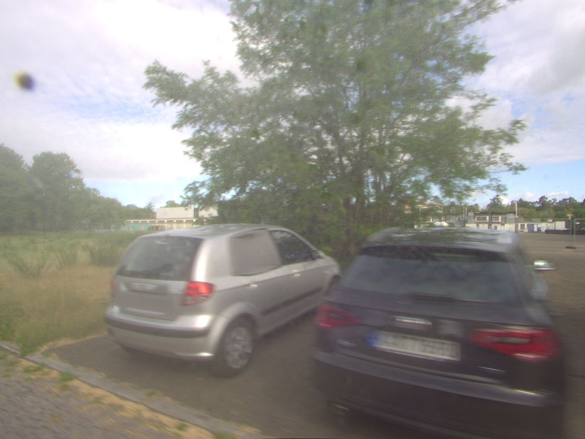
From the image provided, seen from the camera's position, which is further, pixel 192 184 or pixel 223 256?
pixel 192 184

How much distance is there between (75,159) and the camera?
5194cm

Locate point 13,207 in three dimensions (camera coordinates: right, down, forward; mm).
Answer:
(-41181, -1637, 53522)

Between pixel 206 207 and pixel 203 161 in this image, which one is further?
pixel 203 161

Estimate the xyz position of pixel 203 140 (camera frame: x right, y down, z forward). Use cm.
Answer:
(-165, -141, 670)

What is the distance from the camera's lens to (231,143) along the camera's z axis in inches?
283

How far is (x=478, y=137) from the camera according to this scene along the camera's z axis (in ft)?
29.0

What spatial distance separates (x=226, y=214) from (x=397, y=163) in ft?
13.7

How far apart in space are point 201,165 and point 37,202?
50.0 m

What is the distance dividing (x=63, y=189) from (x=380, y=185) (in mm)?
52237

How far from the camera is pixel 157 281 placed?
3587 millimetres

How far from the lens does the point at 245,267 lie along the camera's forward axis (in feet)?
12.9

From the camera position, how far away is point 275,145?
7.97 metres

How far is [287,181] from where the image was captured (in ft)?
24.1

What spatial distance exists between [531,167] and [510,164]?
713mm

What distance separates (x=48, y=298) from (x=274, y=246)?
191 inches

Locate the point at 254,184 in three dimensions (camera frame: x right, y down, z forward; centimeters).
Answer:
(-97, -85, 925)

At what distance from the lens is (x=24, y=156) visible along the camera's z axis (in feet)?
246

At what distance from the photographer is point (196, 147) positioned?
22.3 feet

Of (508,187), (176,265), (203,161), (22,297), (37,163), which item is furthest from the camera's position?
(37,163)

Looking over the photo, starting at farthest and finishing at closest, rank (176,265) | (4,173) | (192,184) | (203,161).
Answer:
(4,173)
(203,161)
(192,184)
(176,265)

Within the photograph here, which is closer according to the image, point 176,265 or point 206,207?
point 176,265

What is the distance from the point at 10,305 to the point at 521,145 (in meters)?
11.8
